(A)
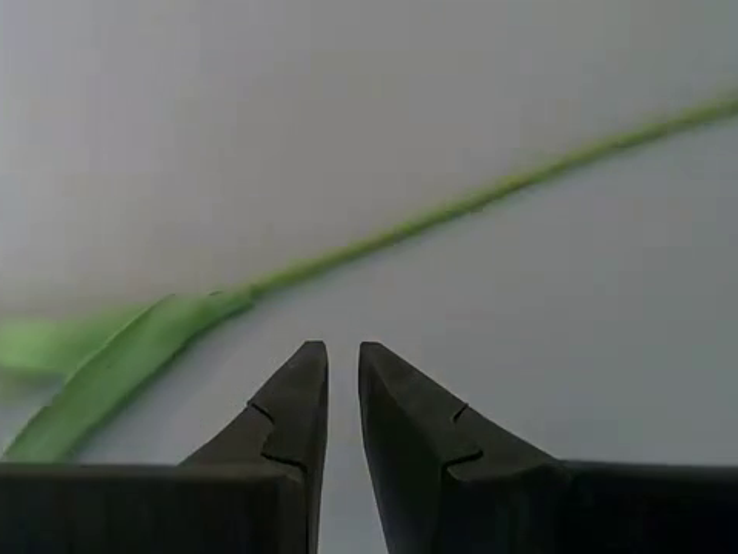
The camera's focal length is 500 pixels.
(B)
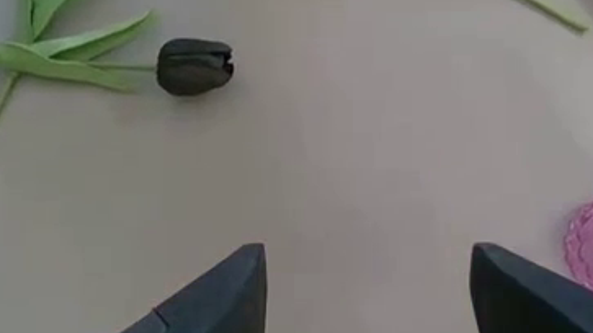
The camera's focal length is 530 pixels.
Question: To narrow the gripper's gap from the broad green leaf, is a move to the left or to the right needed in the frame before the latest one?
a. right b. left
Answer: b

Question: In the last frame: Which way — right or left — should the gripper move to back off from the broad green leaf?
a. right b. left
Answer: a

